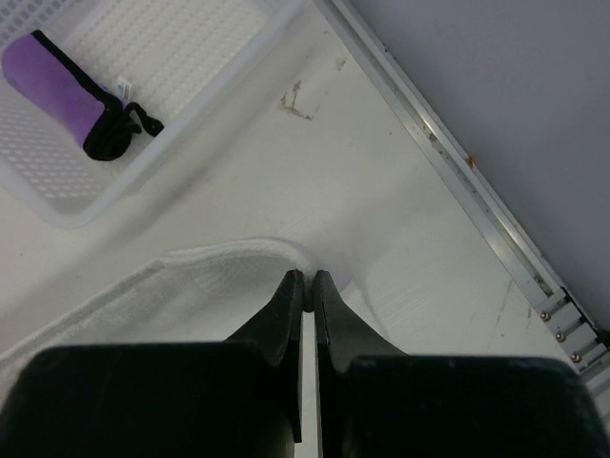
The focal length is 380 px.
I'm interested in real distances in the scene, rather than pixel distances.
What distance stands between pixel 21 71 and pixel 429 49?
439mm

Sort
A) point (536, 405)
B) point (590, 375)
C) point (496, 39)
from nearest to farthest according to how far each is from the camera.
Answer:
point (536, 405) < point (496, 39) < point (590, 375)

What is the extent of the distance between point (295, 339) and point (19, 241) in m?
0.500

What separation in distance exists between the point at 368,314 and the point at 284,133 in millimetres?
230

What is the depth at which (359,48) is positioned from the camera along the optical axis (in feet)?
1.483

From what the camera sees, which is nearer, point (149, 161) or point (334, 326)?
point (334, 326)

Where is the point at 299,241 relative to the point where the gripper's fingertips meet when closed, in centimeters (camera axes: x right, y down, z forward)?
(-1.3, -1.0, 28.4)

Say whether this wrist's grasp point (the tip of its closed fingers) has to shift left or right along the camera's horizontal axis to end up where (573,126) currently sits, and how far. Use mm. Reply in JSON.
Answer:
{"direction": "right", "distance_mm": 214}

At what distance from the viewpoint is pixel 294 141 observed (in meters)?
0.436

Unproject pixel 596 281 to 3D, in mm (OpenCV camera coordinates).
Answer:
(311, 50, 406)

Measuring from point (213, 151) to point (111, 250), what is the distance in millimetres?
169

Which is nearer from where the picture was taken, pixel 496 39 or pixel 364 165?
pixel 496 39

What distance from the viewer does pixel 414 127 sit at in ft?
1.453

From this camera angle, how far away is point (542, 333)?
421 mm

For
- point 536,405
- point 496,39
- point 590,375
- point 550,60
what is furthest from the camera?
point 590,375

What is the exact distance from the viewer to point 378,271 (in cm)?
42.9

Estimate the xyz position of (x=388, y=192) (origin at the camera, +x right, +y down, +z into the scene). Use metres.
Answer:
(0.087, -0.049, 0.431)

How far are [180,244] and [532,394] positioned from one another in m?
0.441

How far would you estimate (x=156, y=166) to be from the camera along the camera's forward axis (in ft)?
1.412

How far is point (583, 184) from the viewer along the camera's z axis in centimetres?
33.4

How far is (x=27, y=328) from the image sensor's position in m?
0.440

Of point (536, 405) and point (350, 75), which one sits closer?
point (536, 405)

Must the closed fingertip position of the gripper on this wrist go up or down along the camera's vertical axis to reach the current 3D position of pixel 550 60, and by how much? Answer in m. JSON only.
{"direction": "up", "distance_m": 0.150}

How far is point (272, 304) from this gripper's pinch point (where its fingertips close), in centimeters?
4.5

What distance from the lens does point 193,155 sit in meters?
0.439

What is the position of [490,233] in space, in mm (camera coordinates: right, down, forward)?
(209, -2, 439)

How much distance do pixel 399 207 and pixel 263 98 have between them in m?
0.203
